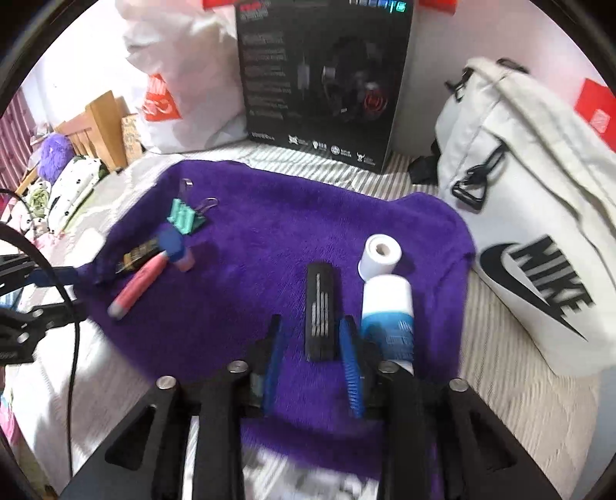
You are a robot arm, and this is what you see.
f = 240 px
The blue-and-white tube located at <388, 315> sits 14 cm from the camera.
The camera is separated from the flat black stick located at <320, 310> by 17 cm.
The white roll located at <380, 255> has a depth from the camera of 17 cm.
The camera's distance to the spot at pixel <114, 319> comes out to 17 cm.
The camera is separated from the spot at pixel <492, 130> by 13 cm.
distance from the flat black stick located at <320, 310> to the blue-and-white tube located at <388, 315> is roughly 5 cm
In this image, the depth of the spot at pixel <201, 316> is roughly 17 cm.
